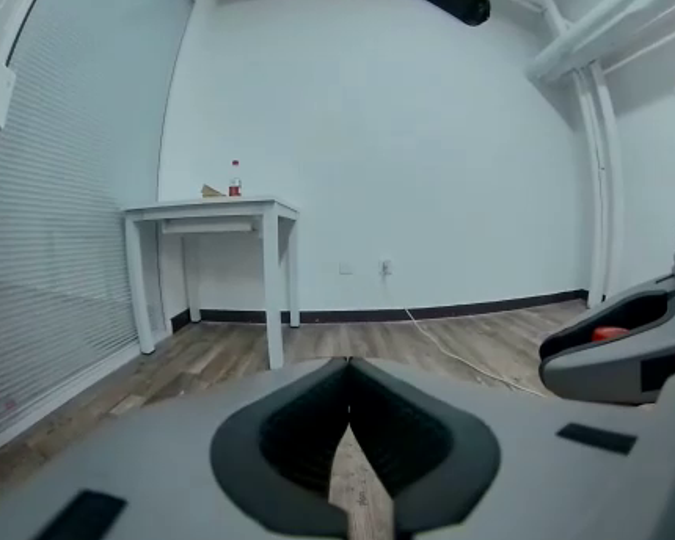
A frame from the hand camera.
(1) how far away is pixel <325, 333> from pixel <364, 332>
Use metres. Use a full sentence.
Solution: Measured in 3D, the distance from pixel <364, 332> to pixel <325, 333> is 0.240 m.
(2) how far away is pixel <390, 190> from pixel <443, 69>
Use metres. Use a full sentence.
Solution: Measured in 3D, the distance from pixel <443, 69> to pixel <390, 190> is 1.072 m.
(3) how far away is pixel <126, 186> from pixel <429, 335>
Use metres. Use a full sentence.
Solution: Measured in 3D, the distance from pixel <429, 335> to pixel <126, 186> is 1.868 m.
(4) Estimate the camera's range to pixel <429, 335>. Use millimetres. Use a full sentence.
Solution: From the lens, pixel <429, 335> is about 1362 mm away.
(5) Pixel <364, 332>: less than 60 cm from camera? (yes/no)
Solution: No.
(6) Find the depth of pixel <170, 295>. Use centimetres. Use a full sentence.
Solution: From where the picture was taken, pixel <170, 295> is about 134.1 cm away.
